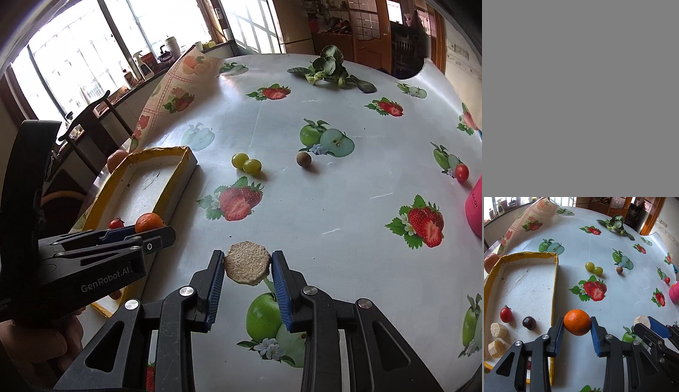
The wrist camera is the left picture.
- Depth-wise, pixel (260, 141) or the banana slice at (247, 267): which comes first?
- the banana slice at (247, 267)
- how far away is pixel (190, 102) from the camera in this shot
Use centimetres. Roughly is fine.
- 45 centimetres
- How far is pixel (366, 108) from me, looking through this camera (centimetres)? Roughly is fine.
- 28 centimetres
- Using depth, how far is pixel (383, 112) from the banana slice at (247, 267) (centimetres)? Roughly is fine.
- 38 centimetres
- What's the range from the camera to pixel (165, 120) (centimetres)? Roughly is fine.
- 46 centimetres
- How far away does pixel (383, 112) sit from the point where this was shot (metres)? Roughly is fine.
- 0.26 metres
